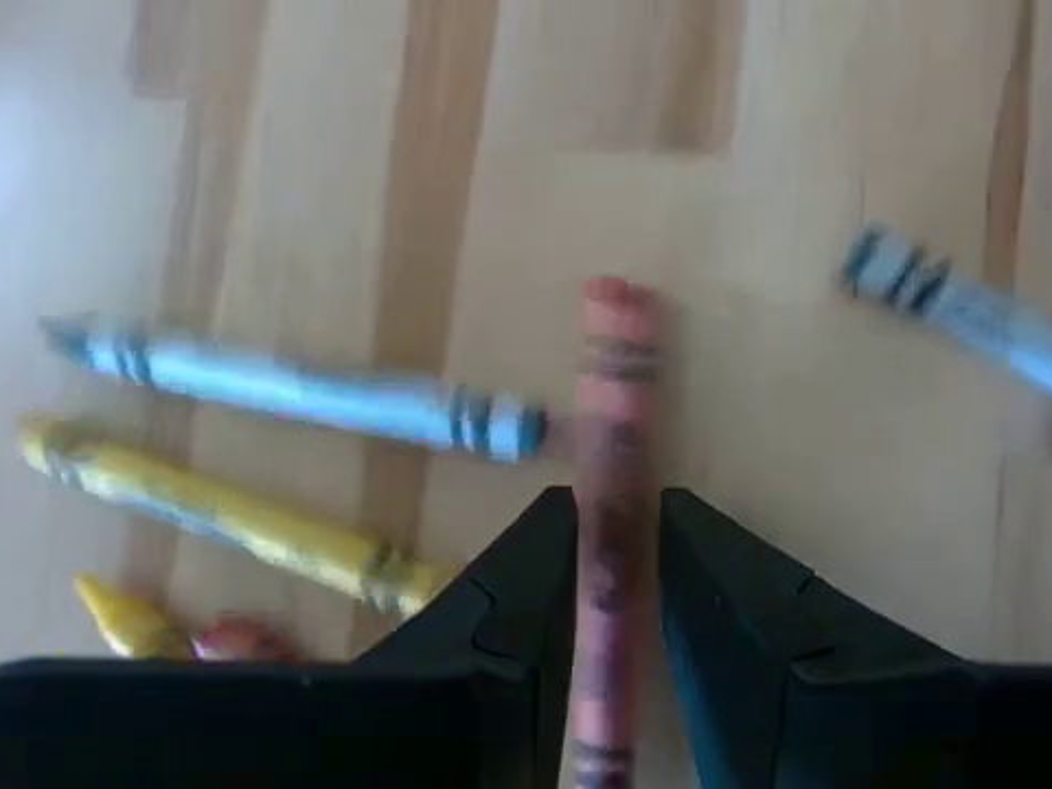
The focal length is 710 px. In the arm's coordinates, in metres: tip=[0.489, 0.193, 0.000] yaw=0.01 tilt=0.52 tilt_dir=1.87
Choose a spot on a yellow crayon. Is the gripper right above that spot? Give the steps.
Yellow crayon: at (229, 509)
Spot straight below the gripper: (626, 523)
Gap right in the picture ≈ -0.065 m
Gap up in the picture ≈ 0.003 m
Picture right, in the arm's axes = (cos(yaw), sin(yaw)) = (cos(0.01), sin(0.01)) = (1.000, 0.010)
Picture up, in the arm's axes = (-sin(yaw), cos(yaw)) = (-0.010, 1.000)
Move = gap right × picture right + gap up × picture up = -0.065 × (1.000, 0.010) + 0.003 × (-0.010, 1.000) = (-0.065, 0.002) m
Goal = tip + move = (0.489, 0.193) + (-0.065, 0.002) = (0.424, 0.195) m
Length of the move = √((-0.065)² + 0.002²) = 0.065 m
Lined up (within 0.02 m)? 0.065 ≥ 0.02, so no
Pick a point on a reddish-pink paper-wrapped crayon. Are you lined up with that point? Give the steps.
Reddish-pink paper-wrapped crayon: at (614, 470)
Spot straight below the gripper: (626, 523)
Gap right in the picture ≈ -0.002 m
Gap up in the picture ≈ 0.008 m
Picture right, in the arm's axes = (cos(yaw), sin(yaw)) = (cos(0.01), sin(0.01)) = (1.000, 0.010)
Picture up, in the arm's axes = (-sin(yaw), cos(yaw)) = (-0.010, 1.000)
Move = gap right × picture right + gap up × picture up = -0.002 × (1.000, 0.010) + 0.008 × (-0.010, 1.000) = (-0.002, 0.008) m
Goal = tip + move = (0.489, 0.193) + (-0.002, 0.008) = (0.487, 0.201) m
Length of the move = √((-0.002)² + 0.008²) = 0.008 m
Lined up (within 0.02 m)? 0.008 < 0.02, so yes
